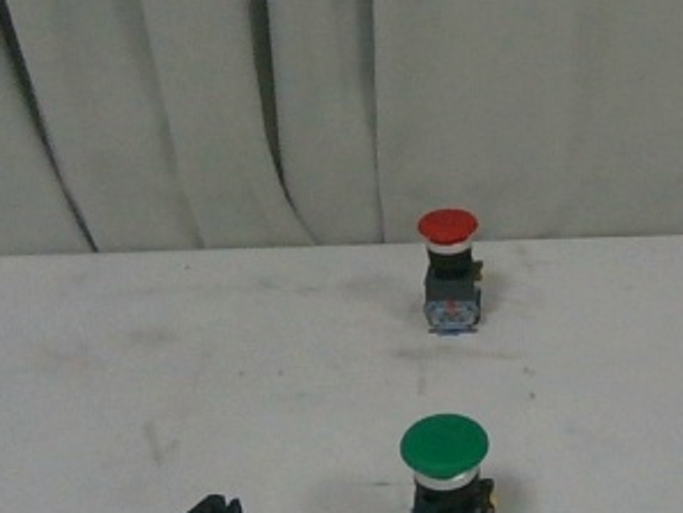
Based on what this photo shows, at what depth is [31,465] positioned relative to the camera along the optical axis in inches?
21.51

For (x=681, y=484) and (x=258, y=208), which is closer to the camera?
(x=681, y=484)

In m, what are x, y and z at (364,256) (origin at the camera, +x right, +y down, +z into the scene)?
(0.019, 0.000, 0.717)

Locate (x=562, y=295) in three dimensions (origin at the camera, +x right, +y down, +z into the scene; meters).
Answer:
(0.155, 0.027, 0.631)

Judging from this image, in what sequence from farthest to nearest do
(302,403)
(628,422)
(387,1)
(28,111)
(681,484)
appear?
(28,111), (387,1), (302,403), (628,422), (681,484)

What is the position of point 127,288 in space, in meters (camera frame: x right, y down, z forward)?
(-0.156, 0.025, 0.717)

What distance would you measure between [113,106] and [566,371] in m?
0.368

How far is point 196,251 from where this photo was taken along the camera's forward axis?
29.69 inches

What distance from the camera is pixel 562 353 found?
0.570m

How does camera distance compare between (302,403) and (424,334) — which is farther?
(424,334)

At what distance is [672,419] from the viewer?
50.1 centimetres

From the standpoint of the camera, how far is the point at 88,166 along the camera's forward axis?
2.348 ft

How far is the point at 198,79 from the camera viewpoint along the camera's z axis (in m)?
0.653

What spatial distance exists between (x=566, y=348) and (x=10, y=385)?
0.356 meters

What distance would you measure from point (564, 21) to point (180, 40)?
0.254 m

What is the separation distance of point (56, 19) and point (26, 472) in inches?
11.67

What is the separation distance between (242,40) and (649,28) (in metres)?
0.271

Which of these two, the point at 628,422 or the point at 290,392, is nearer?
the point at 628,422

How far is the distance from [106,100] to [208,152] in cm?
7.6

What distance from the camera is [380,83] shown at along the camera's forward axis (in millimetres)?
637

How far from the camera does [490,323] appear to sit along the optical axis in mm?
613

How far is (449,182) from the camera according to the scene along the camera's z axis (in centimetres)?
68.4

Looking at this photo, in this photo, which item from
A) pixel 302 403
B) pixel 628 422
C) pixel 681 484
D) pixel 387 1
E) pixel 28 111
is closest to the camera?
pixel 681 484
